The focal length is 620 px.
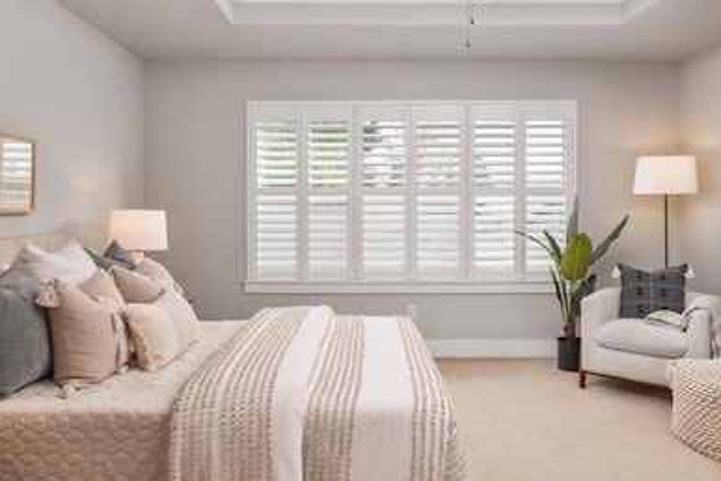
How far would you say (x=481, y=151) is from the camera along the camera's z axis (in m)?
5.06

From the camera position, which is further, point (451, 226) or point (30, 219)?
point (451, 226)

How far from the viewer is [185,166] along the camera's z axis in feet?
16.6

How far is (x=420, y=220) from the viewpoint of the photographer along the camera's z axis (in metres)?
5.09

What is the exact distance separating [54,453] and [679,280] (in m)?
3.84

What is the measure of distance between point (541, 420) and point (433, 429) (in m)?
1.99

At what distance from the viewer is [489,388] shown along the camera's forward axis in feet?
14.0

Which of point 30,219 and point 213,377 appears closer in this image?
point 213,377

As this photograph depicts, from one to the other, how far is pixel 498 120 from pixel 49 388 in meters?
3.93

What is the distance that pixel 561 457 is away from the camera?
312cm

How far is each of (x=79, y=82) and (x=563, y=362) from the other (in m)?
3.92

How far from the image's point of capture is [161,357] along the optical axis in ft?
8.14

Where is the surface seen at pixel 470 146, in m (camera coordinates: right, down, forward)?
(0.90, -0.77, 5.07)

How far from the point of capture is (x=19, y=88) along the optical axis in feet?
10.5

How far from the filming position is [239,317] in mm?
5117

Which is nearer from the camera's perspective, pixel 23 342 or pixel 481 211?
pixel 23 342

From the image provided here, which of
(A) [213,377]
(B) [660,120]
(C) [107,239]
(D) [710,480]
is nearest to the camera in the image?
(A) [213,377]

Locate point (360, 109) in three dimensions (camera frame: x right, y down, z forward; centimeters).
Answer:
(0, -107, 502)

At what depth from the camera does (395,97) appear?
5032 mm

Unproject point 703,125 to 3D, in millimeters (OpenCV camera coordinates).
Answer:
(2635, -887, 4788)

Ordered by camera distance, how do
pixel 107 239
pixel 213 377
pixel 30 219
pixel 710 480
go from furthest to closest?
pixel 107 239
pixel 30 219
pixel 710 480
pixel 213 377

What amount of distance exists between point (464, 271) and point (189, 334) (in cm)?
282

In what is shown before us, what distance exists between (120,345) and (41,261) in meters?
0.58
